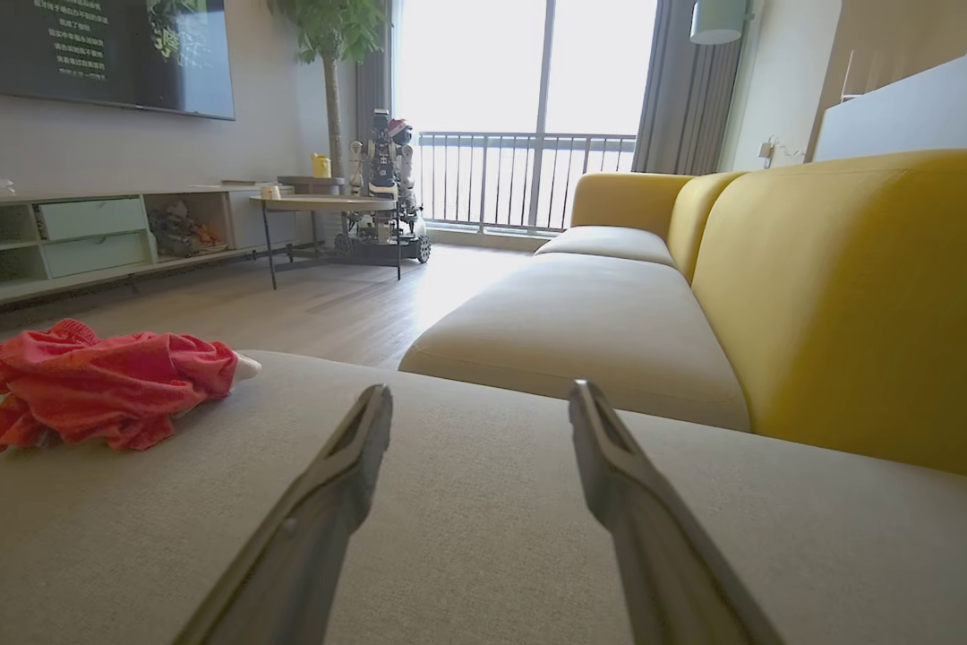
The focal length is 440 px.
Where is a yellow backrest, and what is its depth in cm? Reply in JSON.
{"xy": [868, 285], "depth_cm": 50.7}
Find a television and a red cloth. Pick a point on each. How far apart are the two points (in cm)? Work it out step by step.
Television: at (112, 52), depth ≈ 202.9 cm
Red cloth: at (89, 388), depth ≈ 36.0 cm
Gap in the image plane ≈ 206.3 cm
Depth gap = 202.9 - 36.0 = 166.9 cm
Total distance = √(gap in the image plane² + depth gap²) = √(206.3² + 166.9²) = 265.4 cm
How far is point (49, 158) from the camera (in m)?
1.928
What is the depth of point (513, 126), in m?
3.888
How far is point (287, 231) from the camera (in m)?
2.967
